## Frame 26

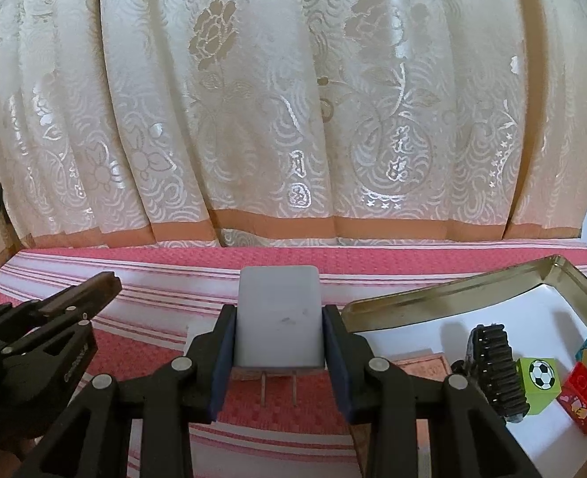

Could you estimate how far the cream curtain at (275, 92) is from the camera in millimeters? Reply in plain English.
Roughly 240 millimeters from the viewpoint.
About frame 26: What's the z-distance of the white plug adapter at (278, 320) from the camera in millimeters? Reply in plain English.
I'd say 107 millimeters.
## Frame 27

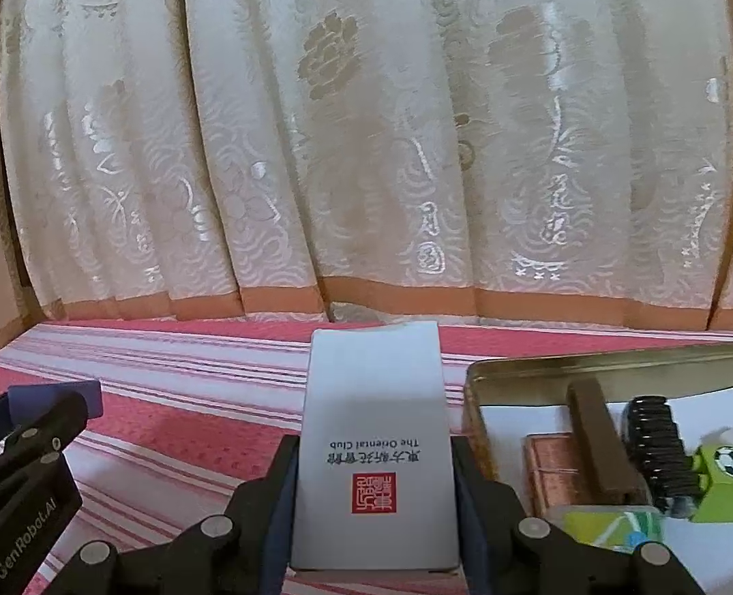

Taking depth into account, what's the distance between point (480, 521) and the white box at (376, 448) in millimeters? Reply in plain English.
Looks like 36 millimeters.
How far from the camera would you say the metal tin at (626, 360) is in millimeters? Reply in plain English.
238 millimeters from the camera.
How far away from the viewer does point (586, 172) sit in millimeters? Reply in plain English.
Around 317 millimeters.
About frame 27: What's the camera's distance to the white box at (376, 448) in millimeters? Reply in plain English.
It's roughly 103 millimeters from the lens.
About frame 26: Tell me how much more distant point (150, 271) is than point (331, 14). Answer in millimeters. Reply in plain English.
Roughly 87 millimeters farther from the camera.
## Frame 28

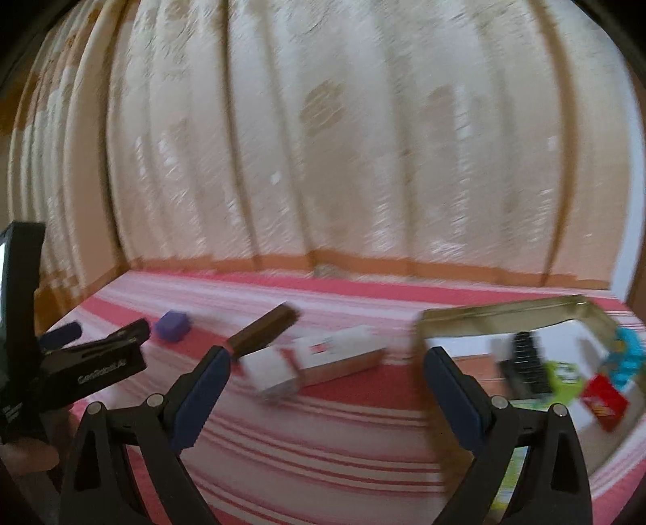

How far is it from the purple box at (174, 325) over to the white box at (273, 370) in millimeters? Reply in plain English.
Best guess: 150 millimeters.
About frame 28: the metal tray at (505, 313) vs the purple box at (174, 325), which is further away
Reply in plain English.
The purple box is farther.
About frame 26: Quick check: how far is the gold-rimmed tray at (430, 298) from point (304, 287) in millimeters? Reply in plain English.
I get 128 millimeters.
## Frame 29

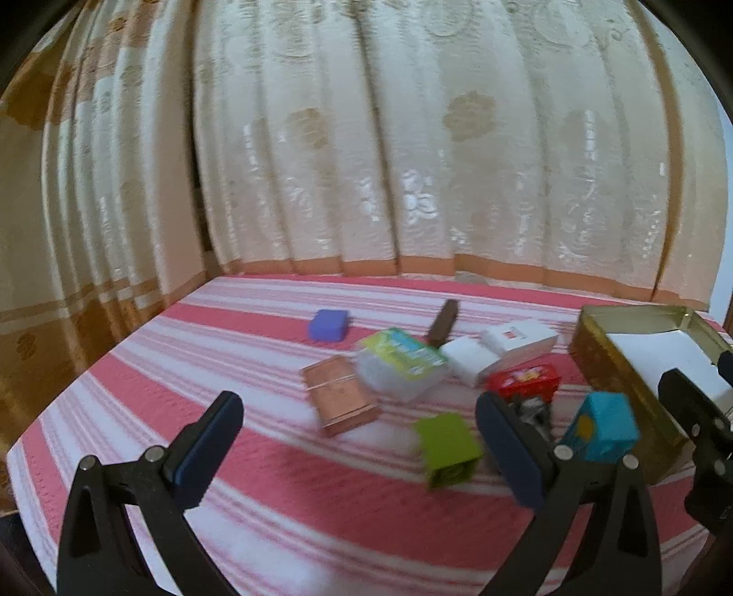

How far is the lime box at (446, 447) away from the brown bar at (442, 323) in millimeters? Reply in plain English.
Estimated: 153 millimeters.
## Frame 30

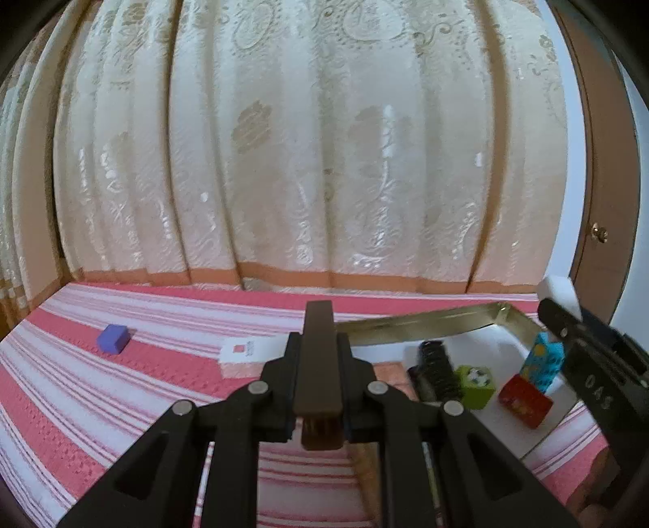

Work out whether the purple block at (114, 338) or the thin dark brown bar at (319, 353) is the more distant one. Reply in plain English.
Looks like the purple block.
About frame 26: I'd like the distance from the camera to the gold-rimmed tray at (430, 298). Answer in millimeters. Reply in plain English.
I'd estimate 190 millimeters.
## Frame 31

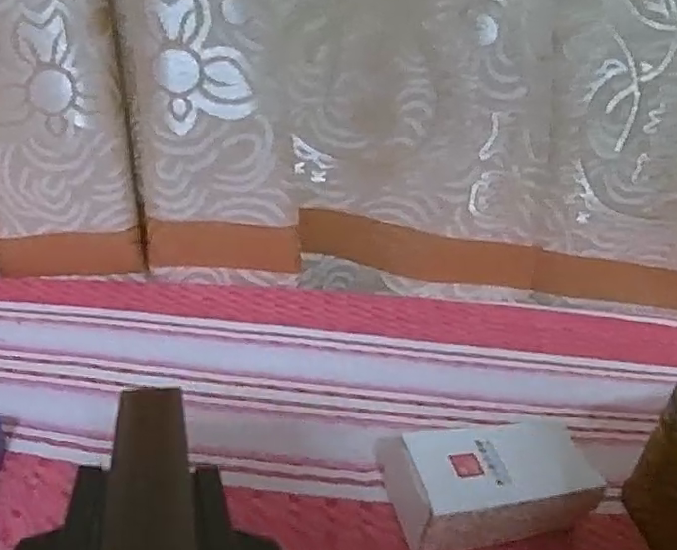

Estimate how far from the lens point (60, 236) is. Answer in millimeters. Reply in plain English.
Maybe 326 millimeters.
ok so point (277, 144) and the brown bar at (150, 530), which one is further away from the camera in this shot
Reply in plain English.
Point (277, 144) is further away.
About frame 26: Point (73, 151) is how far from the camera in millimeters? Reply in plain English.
264 millimeters or so.
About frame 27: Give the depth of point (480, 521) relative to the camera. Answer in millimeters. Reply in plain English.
It's roughly 74 millimeters from the lens.
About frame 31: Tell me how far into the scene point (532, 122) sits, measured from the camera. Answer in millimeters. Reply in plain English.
Point (532, 122) sits about 330 millimeters away.
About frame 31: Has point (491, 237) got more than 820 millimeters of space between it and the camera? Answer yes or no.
No.
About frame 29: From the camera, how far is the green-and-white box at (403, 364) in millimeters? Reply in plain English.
Roughly 220 millimeters.
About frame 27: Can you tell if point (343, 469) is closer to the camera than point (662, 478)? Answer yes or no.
Yes.
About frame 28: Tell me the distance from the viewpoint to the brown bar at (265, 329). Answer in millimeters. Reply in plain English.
It's about 247 millimeters away.
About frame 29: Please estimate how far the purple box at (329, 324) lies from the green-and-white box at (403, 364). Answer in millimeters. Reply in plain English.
Looks like 110 millimeters.
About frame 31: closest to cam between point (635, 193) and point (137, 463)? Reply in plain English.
Point (137, 463), I think.
